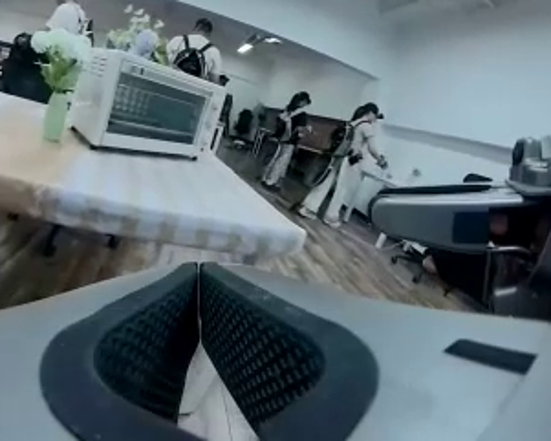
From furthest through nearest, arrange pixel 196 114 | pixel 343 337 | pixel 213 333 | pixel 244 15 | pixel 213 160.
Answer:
pixel 244 15 → pixel 213 160 → pixel 196 114 → pixel 213 333 → pixel 343 337

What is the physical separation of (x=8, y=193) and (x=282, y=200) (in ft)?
12.33

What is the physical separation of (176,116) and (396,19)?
5.13 m

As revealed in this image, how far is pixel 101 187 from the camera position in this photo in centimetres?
46.0

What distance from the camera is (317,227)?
11.578 ft

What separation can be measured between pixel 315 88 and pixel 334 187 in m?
2.64

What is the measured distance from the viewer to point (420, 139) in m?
3.97

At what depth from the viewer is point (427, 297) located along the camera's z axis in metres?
2.72

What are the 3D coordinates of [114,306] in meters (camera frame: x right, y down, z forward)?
(-0.047, 0.029, 0.077)

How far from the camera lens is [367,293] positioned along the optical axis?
2.40 metres

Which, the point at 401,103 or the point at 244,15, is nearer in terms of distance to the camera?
the point at 244,15

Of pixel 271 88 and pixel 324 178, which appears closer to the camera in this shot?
pixel 324 178

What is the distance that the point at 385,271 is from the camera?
299.8 centimetres

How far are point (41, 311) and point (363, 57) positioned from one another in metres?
5.06

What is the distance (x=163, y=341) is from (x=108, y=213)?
1.430 ft

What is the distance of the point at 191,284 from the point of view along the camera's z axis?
107 millimetres

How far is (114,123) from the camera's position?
605 mm

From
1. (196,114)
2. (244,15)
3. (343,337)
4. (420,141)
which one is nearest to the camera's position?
(343,337)

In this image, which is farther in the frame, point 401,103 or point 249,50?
point 249,50

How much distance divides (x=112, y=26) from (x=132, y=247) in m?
4.08

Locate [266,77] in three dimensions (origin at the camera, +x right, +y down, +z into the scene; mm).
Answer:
(-79, -2915, 5274)

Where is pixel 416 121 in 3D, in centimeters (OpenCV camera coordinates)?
(216.6, -133.2, 396.5)

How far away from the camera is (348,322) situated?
86 millimetres
